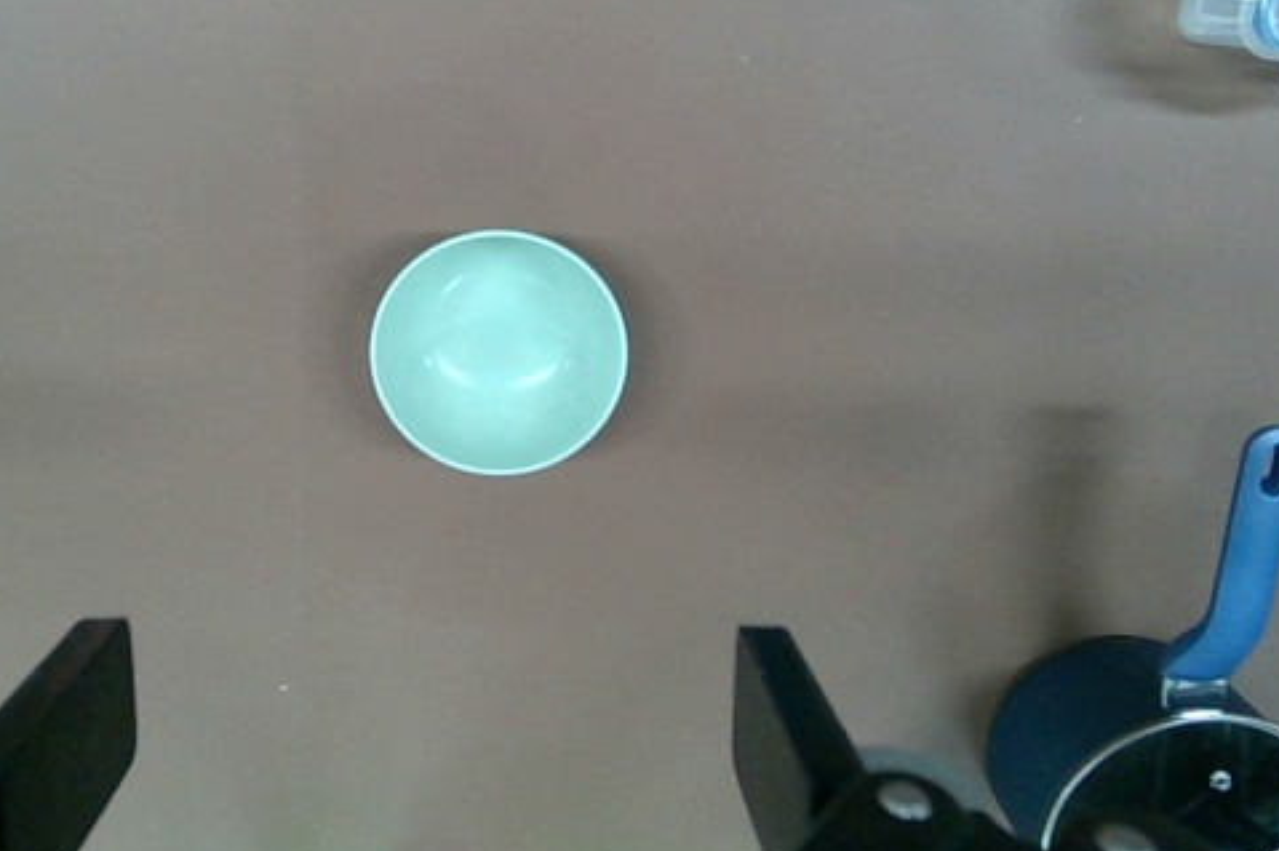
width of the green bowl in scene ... 138 mm
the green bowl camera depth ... 589 mm
